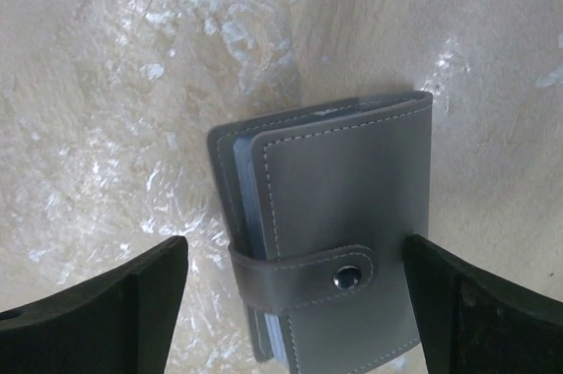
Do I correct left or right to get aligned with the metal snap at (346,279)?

Right.

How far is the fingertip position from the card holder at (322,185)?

3.6 centimetres.

